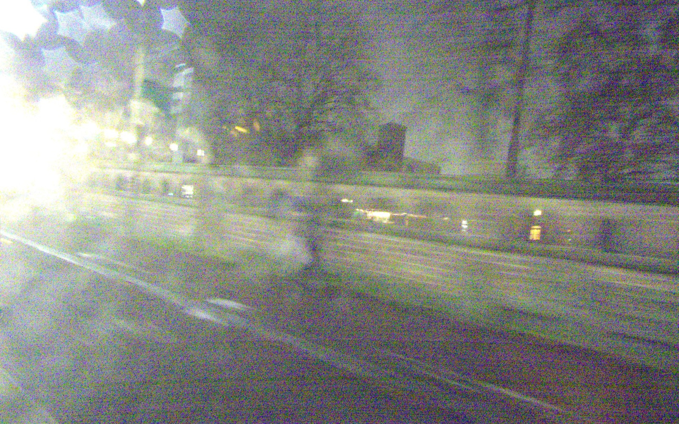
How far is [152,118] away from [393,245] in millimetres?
8191

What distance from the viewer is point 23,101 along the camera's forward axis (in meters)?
27.4

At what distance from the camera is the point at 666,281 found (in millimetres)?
4489

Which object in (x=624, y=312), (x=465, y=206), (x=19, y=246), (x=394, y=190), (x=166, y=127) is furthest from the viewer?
(x=166, y=127)

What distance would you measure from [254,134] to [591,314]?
11368 millimetres

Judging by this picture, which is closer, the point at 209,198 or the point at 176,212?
the point at 209,198

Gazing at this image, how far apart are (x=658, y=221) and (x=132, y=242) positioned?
11612mm

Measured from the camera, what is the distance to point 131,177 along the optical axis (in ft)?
36.1

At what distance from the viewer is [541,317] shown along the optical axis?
509 cm

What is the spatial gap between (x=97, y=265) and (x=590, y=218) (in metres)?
8.68

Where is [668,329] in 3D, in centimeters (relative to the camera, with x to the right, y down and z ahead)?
(412, 131, 438)

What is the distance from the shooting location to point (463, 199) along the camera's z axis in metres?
5.80

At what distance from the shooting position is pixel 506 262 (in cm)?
539

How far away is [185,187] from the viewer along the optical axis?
993cm

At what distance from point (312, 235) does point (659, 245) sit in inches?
196

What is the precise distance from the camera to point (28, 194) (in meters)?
18.3

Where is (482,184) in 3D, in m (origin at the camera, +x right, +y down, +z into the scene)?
(2.28, -0.56, 5.62)

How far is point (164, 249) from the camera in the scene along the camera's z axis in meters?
9.26

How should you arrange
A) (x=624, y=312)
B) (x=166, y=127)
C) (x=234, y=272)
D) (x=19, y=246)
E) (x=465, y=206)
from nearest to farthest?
(x=624, y=312) → (x=465, y=206) → (x=234, y=272) → (x=19, y=246) → (x=166, y=127)

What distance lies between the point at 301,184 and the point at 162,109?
19.2 ft

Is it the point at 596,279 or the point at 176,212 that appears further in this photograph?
the point at 176,212

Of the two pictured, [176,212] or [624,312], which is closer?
[624,312]

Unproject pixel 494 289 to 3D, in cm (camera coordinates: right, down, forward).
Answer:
(241, 103, 546)
